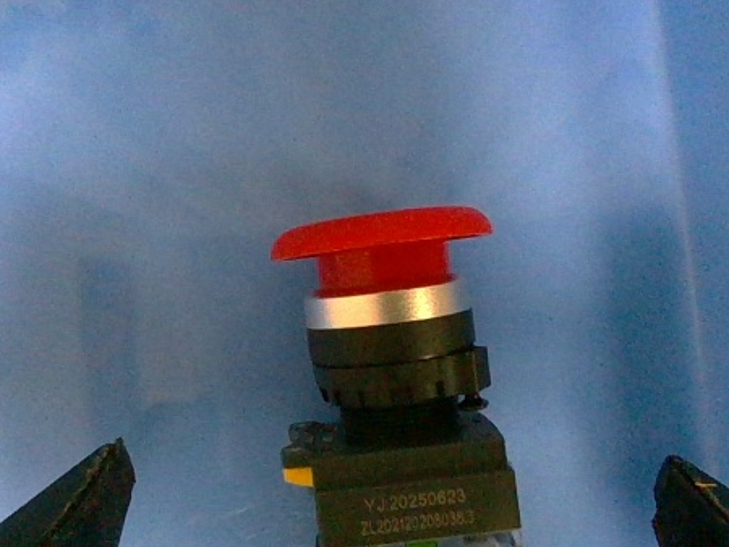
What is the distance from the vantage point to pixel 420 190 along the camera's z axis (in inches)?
5.39

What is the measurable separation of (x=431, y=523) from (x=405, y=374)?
23 millimetres

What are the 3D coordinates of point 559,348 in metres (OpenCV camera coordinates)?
(0.040, 0.016, 0.136)

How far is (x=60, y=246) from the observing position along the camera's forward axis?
13.2 centimetres

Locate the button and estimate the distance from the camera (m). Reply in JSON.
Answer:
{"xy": [397, 449], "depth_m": 0.100}

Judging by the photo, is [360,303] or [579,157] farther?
[579,157]

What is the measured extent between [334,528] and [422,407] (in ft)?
0.077

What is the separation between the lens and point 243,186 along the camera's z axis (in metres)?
0.135

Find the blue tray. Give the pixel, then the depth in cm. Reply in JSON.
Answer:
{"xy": [51, 241], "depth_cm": 13.2}

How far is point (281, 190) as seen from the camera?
135 millimetres

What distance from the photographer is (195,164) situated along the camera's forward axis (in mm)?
135

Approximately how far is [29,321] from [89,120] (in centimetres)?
4.4

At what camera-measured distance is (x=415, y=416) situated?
4.08 inches

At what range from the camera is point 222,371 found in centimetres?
13.1

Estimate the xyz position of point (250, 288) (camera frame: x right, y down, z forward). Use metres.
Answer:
(-0.024, 0.003, 0.133)

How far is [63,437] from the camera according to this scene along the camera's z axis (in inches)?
5.07

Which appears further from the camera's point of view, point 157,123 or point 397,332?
point 157,123

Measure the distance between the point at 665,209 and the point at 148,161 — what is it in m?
0.108
